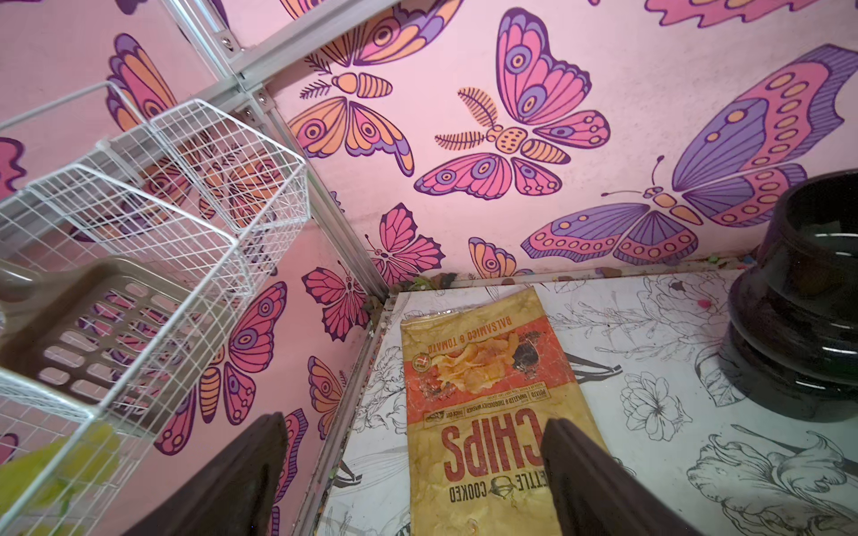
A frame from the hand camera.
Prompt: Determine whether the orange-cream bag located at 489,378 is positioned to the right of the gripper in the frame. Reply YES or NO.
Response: YES.

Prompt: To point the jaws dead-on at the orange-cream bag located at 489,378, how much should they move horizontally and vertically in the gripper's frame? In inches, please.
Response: 4 in to the right, 8 in down.

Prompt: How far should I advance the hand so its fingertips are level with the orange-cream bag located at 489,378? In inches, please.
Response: ~9 in.

